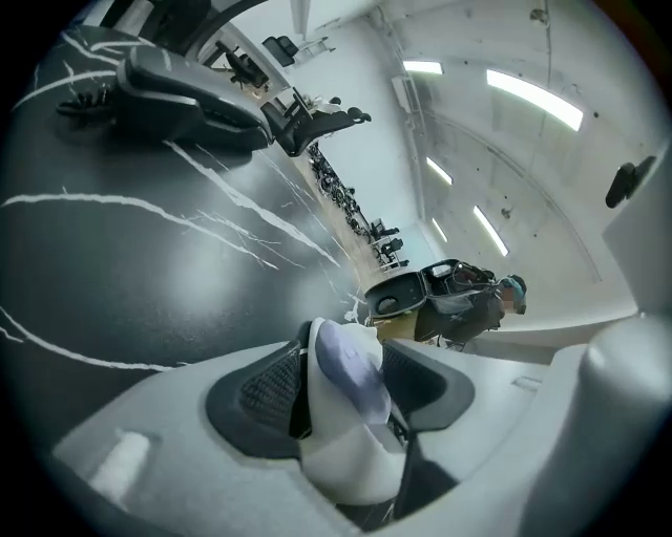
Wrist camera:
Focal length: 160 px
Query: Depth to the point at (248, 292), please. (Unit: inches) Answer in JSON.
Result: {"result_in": 4.4}
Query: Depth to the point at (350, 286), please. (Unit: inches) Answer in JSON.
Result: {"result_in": 12.2}
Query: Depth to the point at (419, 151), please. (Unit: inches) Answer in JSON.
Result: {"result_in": 162.7}
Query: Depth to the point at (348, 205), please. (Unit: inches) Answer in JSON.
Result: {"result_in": 168.0}
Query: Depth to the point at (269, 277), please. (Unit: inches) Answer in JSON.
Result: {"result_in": 5.3}
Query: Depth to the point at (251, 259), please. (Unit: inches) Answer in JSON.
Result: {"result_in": 4.9}
